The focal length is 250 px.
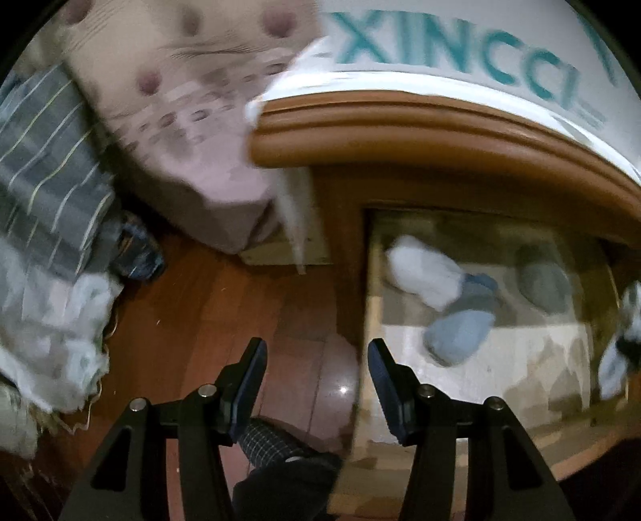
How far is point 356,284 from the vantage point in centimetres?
27.1

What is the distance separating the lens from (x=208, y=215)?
0.496 metres

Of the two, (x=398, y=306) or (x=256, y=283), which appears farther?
(x=256, y=283)

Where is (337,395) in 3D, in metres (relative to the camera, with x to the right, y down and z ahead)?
(0.043, 0.245, 0.463)

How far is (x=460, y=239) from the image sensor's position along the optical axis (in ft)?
0.944

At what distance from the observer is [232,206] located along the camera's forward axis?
44.9 cm

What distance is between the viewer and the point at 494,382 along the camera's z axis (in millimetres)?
200

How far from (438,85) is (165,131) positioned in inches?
20.69

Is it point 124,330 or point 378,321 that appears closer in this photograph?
point 378,321

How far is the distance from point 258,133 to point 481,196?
0.142 metres

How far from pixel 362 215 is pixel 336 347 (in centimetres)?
38.6

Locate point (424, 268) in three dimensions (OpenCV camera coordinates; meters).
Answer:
(0.107, -0.008, 0.229)

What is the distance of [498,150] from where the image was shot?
0.251 feet

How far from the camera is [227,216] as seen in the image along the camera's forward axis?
471mm

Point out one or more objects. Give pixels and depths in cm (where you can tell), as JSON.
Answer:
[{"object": "reddish wood floor", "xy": [249, 312], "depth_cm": 59.0}, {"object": "checked trouser leg", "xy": [269, 445], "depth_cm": 36.1}, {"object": "striped grey cloth", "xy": [43, 168]}, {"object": "pale crumpled cloth", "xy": [52, 332]}]

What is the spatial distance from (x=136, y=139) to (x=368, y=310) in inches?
22.90

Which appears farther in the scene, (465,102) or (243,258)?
(243,258)

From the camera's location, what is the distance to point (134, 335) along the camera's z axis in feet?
2.018
